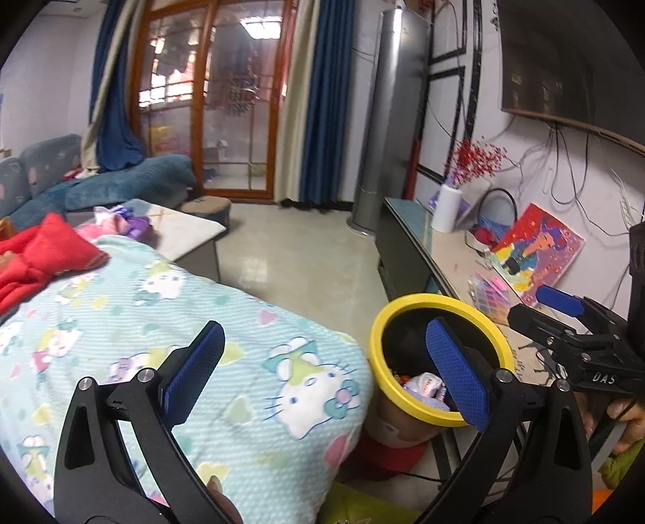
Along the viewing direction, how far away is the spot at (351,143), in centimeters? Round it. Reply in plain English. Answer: The camera is separated from the spot at (351,143) by 192 cm.
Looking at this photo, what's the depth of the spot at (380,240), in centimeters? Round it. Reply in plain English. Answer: Looking through the camera, the spot at (380,240) is about 132 cm away.
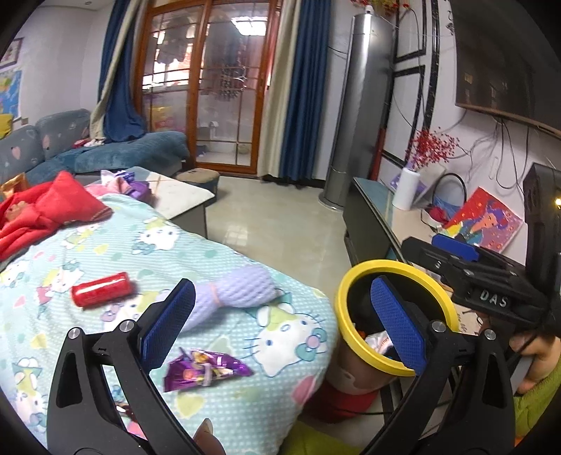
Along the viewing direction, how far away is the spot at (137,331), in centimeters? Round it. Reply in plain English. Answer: The camera is separated from the spot at (137,331) by 6 cm.
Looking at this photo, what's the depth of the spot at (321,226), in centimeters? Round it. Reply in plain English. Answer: Looking through the camera, the spot at (321,226) is about 157 cm away.
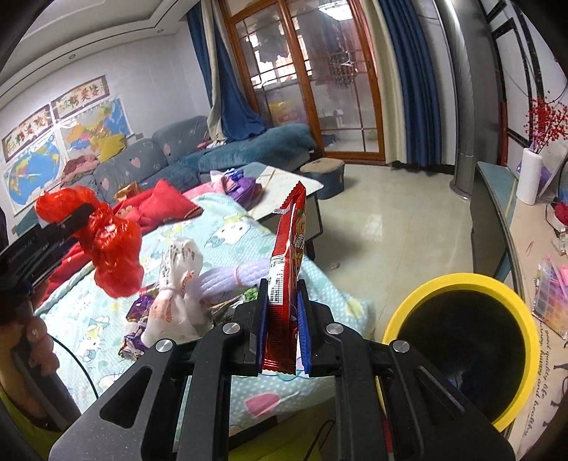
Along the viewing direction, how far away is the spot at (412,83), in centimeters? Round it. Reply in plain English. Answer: The camera is separated from the spot at (412,83) by 116 cm.
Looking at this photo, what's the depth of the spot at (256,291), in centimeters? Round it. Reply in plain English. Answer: Looking through the camera, the spot at (256,291) is about 24 cm away.
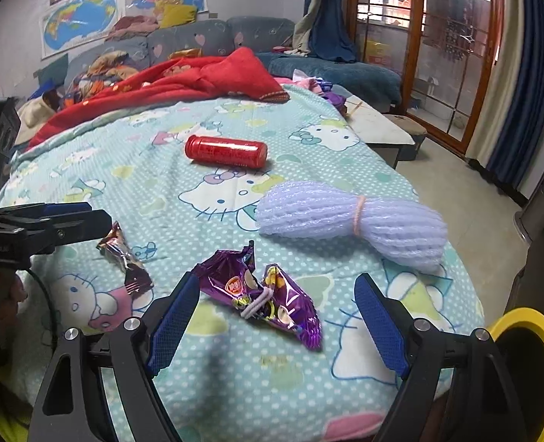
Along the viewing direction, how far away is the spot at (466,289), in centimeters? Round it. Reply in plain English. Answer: The camera is separated from the spot at (466,289) by 14 cm.
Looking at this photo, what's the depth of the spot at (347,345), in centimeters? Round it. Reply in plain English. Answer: Looking through the camera, the spot at (347,345) is about 12 cm away.
